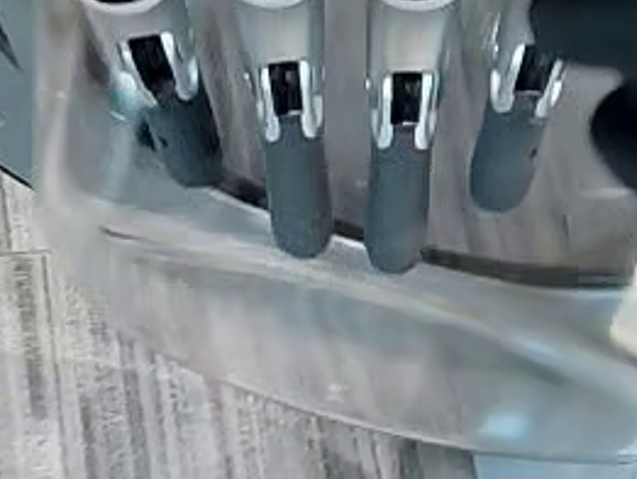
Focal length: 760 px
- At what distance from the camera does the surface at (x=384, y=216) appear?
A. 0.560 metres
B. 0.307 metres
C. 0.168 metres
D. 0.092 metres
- C.
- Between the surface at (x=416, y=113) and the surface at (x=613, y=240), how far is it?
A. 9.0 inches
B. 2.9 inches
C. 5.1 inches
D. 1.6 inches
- B.
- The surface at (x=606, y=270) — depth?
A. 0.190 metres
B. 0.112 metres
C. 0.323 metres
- A.
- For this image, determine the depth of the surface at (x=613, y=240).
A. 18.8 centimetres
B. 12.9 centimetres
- A.
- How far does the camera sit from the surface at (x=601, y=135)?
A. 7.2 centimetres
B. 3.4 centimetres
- A.
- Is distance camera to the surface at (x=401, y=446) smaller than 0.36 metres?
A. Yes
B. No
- B.
